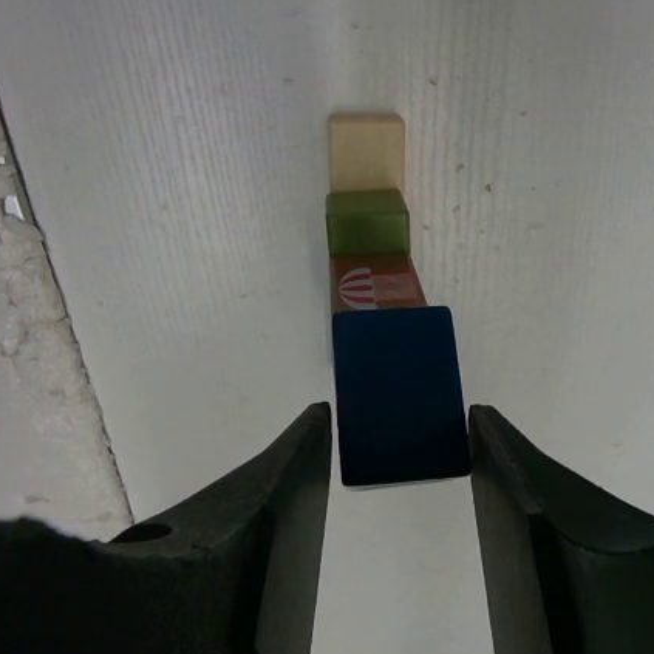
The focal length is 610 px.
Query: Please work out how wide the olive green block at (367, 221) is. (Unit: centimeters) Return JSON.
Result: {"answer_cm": 2.9}
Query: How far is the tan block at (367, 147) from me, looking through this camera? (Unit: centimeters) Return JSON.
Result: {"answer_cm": 23.4}
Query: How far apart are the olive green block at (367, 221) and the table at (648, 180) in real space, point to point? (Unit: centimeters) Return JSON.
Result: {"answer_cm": 13.5}
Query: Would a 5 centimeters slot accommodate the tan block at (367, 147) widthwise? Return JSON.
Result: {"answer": true}
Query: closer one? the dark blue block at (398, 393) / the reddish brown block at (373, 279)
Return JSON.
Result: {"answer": "dark blue block"}
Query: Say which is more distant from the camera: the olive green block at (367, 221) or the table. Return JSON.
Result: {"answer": "table"}
